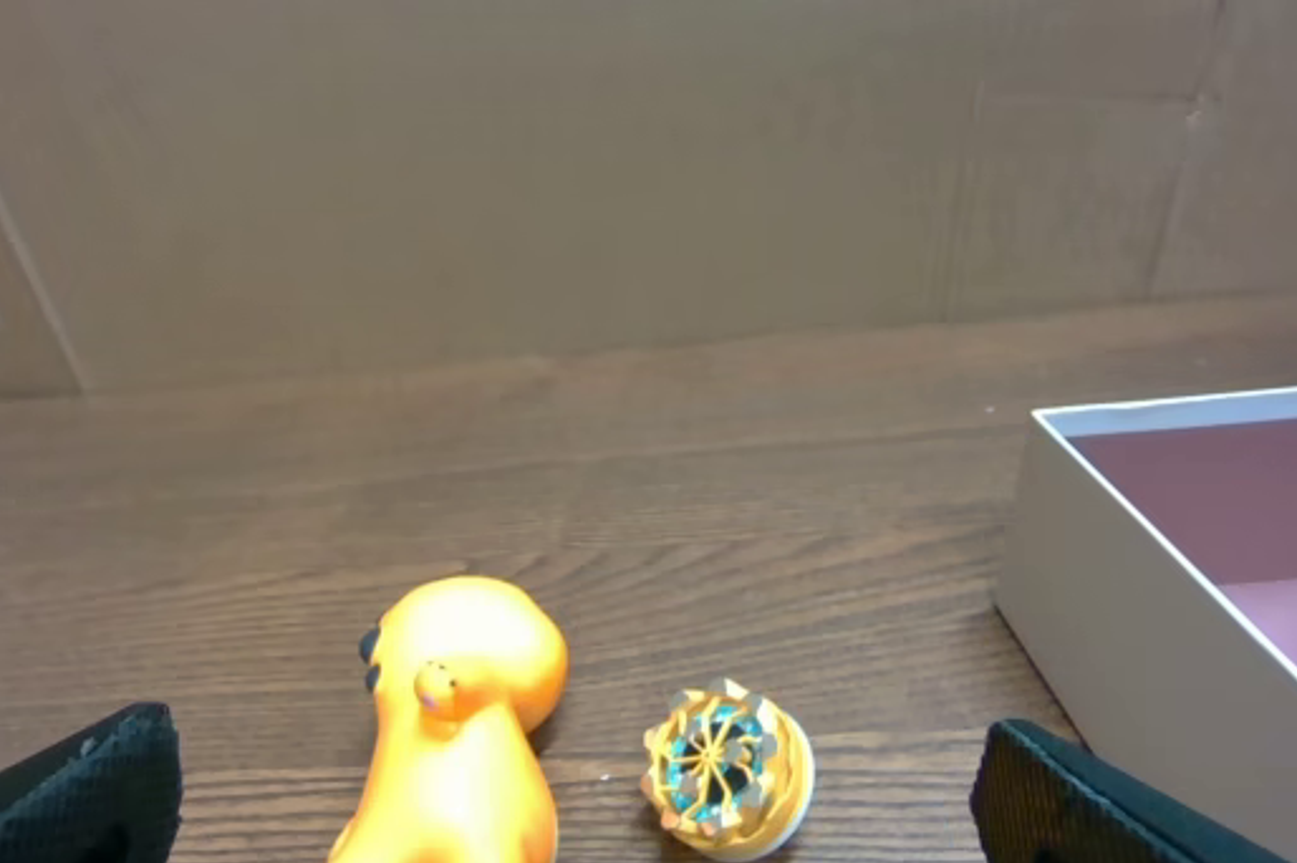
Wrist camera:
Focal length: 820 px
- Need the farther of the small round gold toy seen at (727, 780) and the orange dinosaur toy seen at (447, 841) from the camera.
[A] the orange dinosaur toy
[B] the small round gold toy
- [B] the small round gold toy
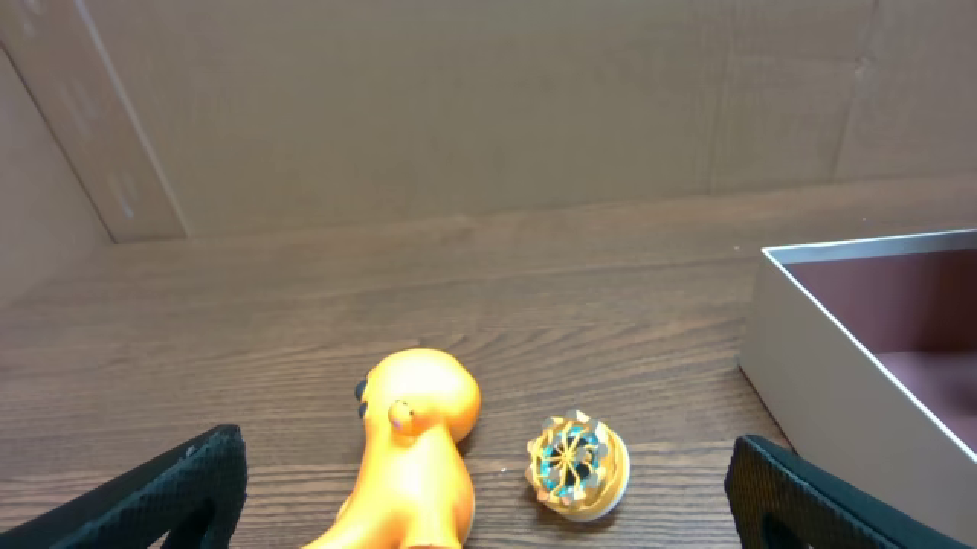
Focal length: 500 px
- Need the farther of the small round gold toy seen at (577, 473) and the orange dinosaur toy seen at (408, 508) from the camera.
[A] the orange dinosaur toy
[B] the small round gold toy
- [B] the small round gold toy
